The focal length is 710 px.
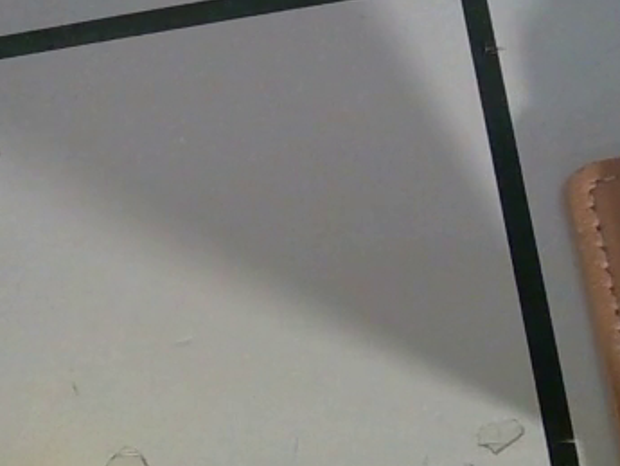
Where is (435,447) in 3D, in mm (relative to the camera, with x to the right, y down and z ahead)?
(18, 30, 103)

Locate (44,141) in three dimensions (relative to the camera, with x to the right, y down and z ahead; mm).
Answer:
(-42, -15, 111)

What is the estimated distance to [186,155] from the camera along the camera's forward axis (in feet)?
0.358

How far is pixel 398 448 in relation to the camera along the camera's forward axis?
0.103m

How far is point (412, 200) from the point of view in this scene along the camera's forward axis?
107mm

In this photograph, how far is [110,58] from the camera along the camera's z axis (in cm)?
11.2

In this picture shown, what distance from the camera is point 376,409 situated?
0.104 m

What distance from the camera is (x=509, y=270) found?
105mm

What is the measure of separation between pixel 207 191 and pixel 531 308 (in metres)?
0.051

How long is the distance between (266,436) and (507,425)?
3.4cm

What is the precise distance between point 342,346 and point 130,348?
3.2 centimetres

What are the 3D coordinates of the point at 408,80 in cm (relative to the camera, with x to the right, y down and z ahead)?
(1.5, -2.4, 10.9)

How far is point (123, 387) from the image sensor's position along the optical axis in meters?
0.106

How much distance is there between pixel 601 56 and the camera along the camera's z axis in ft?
0.354

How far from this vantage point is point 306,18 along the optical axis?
111 mm

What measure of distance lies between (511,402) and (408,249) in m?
0.026

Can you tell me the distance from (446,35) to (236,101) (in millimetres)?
34
